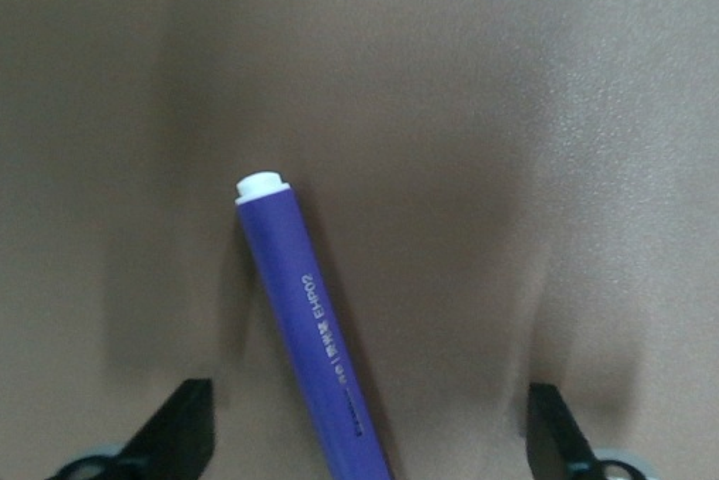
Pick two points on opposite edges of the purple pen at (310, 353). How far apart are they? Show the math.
True size ~ 1.5 cm
Endpoints: (291, 360), (344, 342)
Apparent size = sqrt((344 - 291)**2 + (360 - 342)**2) = 56 px
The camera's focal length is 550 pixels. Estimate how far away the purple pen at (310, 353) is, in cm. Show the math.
Depth = focal length * true size / apparent size = 550 * 1.5 / 56 = 14.7 cm
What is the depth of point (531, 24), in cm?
13.8
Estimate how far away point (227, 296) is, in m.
0.15
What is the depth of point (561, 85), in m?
0.14
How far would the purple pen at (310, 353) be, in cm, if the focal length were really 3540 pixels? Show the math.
Depth = focal length * true size / apparent size = 3540 * 1.5 / 56 = 94.8 cm
